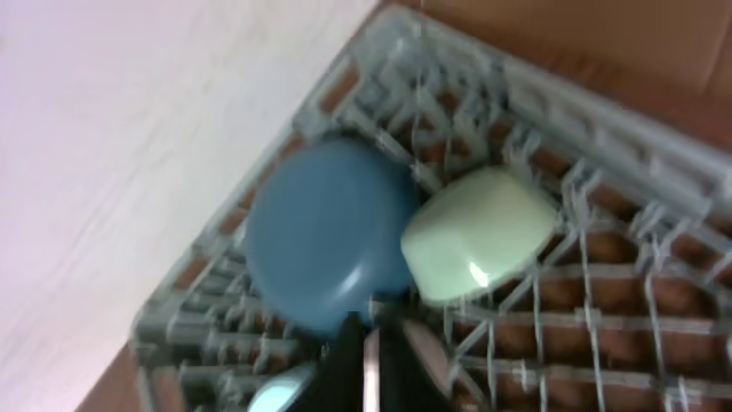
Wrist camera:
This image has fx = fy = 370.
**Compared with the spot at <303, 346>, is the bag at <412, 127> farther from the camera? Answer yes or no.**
I'd need a view that shows the bag, and this one doesn't.

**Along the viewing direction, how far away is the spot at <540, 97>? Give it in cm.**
29.7 centimeters

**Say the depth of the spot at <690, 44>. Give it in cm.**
29.0 centimeters

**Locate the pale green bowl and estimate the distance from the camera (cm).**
<480, 234>, 25.6 centimeters

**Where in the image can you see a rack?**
<596, 332>

